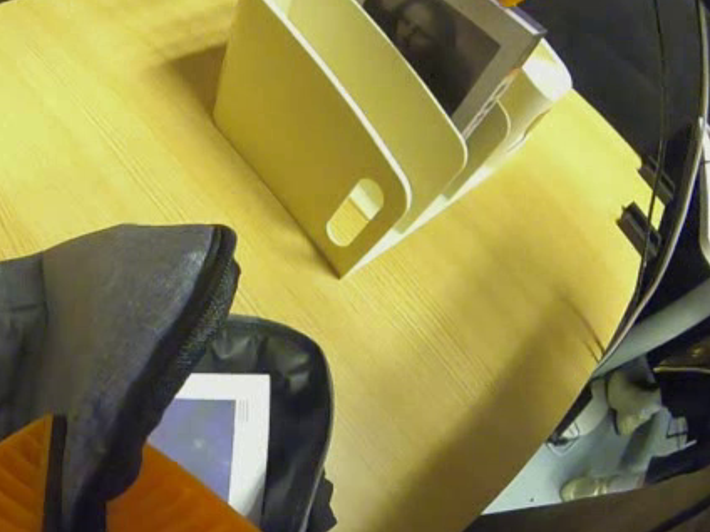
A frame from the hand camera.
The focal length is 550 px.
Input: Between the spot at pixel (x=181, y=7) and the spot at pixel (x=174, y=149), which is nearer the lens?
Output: The spot at pixel (x=174, y=149).
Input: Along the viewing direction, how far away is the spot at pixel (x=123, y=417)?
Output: 4.3 in.
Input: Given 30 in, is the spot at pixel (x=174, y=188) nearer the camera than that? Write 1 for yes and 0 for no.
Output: 1
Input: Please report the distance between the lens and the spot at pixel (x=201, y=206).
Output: 17.7 in.
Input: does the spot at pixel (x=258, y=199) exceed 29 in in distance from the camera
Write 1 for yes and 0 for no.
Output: 0
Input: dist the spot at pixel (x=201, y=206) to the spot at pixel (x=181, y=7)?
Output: 12.7 in.
